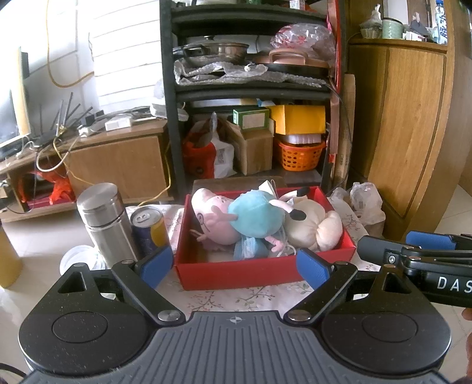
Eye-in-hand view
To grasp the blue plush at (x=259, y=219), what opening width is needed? 6 centimeters
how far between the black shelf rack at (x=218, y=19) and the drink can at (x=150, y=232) 62 centimeters
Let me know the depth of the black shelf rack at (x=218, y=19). 49 centimeters
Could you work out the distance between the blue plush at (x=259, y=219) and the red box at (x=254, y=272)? 8 centimeters
